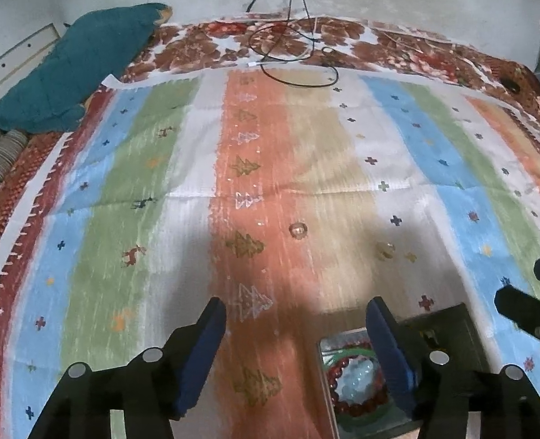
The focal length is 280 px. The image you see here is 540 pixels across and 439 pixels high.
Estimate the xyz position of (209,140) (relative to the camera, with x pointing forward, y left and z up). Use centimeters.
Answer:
(41.6, 9.7, 12.4)

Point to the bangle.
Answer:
(349,349)

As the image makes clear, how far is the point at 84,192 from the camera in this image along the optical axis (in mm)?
359

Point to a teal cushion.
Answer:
[75, 78]

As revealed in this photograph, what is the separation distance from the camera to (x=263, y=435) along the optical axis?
177 mm

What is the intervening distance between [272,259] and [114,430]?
245 millimetres

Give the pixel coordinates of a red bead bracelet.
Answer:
[353,408]

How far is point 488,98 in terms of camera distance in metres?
0.62

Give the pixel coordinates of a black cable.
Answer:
(290, 55)

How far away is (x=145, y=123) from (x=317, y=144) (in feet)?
1.05

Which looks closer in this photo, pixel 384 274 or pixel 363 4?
pixel 384 274

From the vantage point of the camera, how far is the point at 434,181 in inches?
14.32

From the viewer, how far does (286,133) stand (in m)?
0.43

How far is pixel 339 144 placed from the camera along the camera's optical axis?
0.41 m

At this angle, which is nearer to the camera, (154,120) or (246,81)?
(154,120)

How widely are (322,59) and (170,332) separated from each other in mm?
711

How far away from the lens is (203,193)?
0.34 m

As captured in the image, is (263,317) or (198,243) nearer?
(263,317)

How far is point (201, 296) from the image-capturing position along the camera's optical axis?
259 mm

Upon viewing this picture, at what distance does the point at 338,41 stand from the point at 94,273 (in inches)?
33.20

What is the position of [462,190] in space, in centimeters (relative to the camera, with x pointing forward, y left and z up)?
(35.4, -29.8, 4.9)
